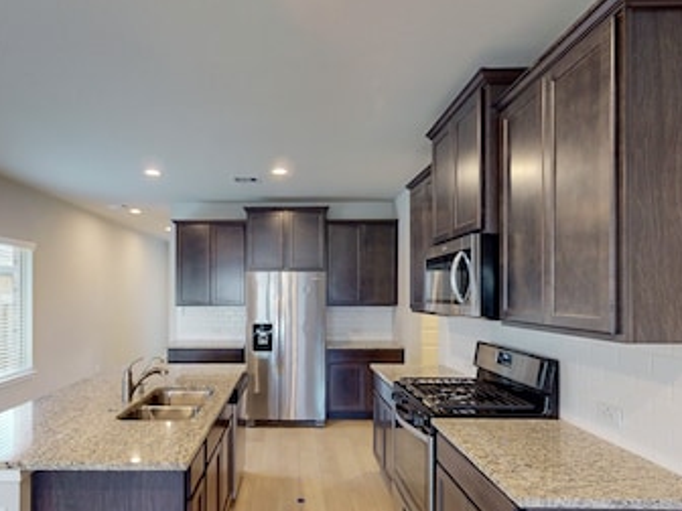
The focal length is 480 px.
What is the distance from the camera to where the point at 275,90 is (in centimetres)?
270

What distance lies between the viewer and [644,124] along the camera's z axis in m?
1.62

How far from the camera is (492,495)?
5.55 feet

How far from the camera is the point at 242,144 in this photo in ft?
11.9

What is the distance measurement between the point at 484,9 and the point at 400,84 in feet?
2.24

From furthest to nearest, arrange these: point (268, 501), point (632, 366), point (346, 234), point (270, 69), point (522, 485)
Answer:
point (346, 234) > point (268, 501) > point (270, 69) > point (632, 366) > point (522, 485)

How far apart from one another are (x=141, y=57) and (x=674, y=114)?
2134 mm

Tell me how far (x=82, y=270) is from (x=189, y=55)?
16.6ft

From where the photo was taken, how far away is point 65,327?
18.9 feet

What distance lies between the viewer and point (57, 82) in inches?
96.5

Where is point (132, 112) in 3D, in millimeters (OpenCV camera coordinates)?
(-1314, -883, 2904)

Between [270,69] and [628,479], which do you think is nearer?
[628,479]

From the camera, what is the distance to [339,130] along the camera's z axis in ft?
11.2

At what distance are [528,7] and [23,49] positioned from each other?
2211 millimetres

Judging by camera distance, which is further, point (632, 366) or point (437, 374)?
point (437, 374)

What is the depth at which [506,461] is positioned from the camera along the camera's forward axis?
1.78 metres

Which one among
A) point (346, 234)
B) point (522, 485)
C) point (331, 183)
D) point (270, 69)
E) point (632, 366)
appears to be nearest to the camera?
point (522, 485)

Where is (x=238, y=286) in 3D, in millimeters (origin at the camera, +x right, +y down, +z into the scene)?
(-1300, 397, 5731)

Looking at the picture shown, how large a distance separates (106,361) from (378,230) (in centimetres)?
470

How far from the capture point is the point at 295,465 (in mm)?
4059

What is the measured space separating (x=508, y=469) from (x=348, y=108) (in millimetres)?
2174

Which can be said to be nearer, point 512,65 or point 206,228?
point 512,65

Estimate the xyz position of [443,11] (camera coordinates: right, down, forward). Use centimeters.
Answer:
(39, -97, 208)
